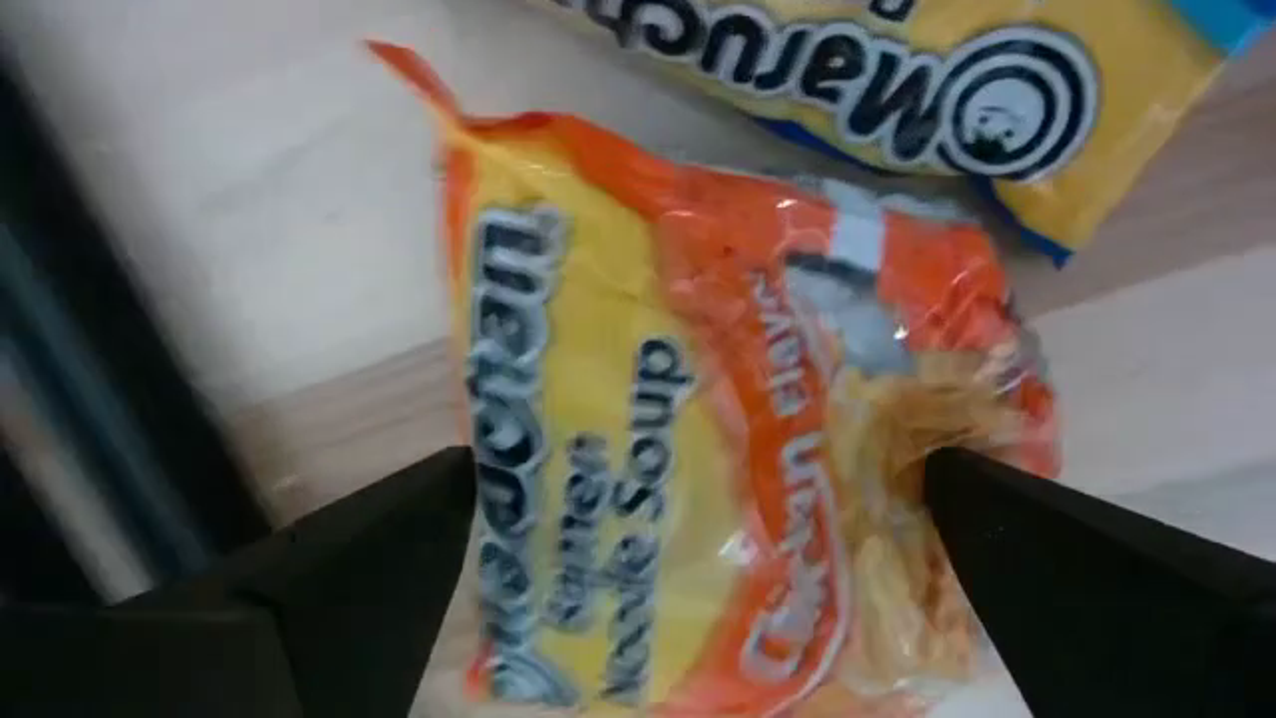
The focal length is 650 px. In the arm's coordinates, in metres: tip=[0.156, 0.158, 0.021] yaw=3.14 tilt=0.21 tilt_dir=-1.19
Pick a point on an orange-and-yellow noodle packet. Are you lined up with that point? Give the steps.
Orange-and-yellow noodle packet: at (718, 421)
Spot straight below the gripper: (703, 477)
Error right in the image ≈ 0.002 m
Error up in the image ≈ 0.012 m
Image right, in the arm's axes = (cos(yaw), sin(yaw)) = (cos(3.14), sin(3.14)) = (-1.000, 0.002)
Image up, in the arm's axes = (-sin(yaw), cos(yaw)) = (-0.002, -1.000)
Move = error right × image right + error up × image up = 0.002 × (-1.000, 0.002) + 0.012 × (-0.002, -1.000) = (-0.002, -0.012) m
Target = tip + move = (0.156, 0.158) + (-0.002, -0.012) = (0.154, 0.146) m
Distance to move = √((-0.002)² + (-0.012)²) = 0.012 m
Lined up (within 0.02 m)? 0.012 < 0.02, so yes
